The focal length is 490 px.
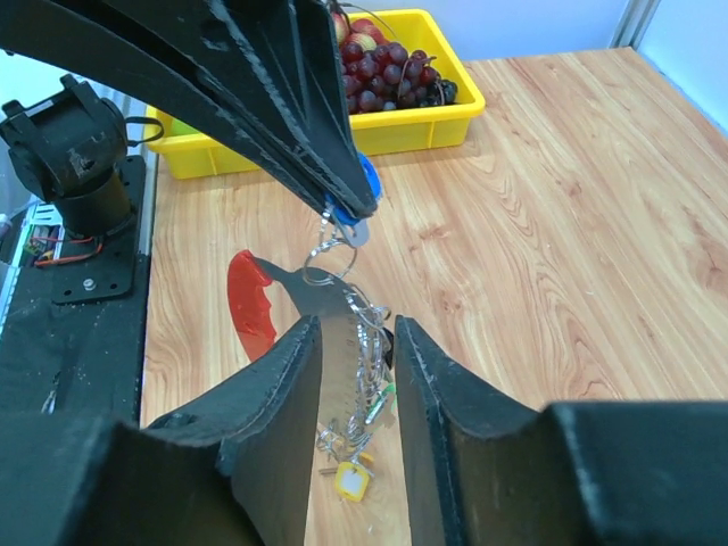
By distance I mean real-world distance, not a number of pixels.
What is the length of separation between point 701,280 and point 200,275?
48.9 cm

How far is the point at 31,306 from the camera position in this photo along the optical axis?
1.426 feet

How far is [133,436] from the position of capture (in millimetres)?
39

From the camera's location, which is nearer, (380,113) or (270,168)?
(270,168)

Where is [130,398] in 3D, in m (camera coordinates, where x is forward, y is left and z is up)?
(0.388, 0.187, -0.100)

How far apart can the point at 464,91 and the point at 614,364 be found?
344 millimetres

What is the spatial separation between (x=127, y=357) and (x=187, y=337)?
0.050 metres

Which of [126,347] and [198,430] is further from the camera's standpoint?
[126,347]

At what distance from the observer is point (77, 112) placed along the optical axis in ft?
1.272

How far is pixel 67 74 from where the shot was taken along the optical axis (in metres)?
0.383

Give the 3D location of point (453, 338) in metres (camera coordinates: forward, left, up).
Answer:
(0.432, -0.079, -0.058)

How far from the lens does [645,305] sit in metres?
0.458

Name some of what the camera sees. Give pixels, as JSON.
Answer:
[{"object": "red clip", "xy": [249, 300]}, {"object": "blue key", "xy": [374, 179]}]

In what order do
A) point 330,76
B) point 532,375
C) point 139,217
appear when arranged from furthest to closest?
point 139,217 > point 532,375 > point 330,76

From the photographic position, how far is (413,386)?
104 mm

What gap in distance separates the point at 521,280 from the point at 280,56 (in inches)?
14.38

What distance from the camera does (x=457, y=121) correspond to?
558 millimetres

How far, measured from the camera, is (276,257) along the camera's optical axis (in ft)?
1.584
